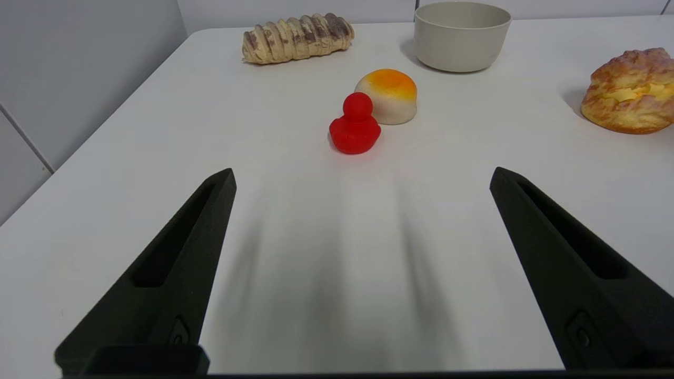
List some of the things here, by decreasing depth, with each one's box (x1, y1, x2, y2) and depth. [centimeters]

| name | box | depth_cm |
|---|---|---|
| beige bowl | [414, 2, 512, 72] | 37.9 |
| orange and white bun | [355, 68, 417, 125] | 31.6 |
| red toy | [330, 92, 381, 154] | 29.1 |

